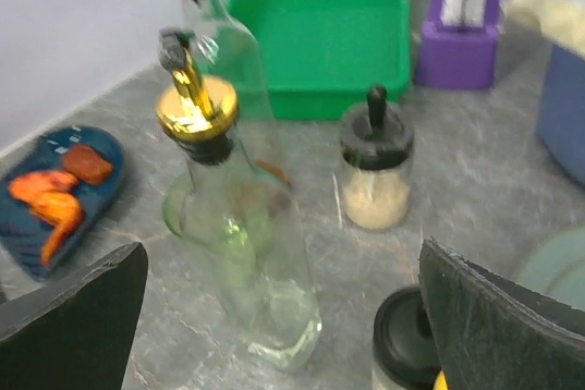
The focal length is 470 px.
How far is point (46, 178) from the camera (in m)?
0.527
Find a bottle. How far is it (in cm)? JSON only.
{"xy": [238, 229], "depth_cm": 24.9}
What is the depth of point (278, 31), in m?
0.688
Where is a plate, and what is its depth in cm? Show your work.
Location: (20, 230)
Opposite edges: (5, 248), (110, 135)
Span in the image = √((110 − 5)² + (248 − 135)²) = 154 px
Physical span ≈ 16.7 cm
Depth = focal length × physical span / span in the image = 470 × 16.7 / 154 = 51.0 cm
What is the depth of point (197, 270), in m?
0.456
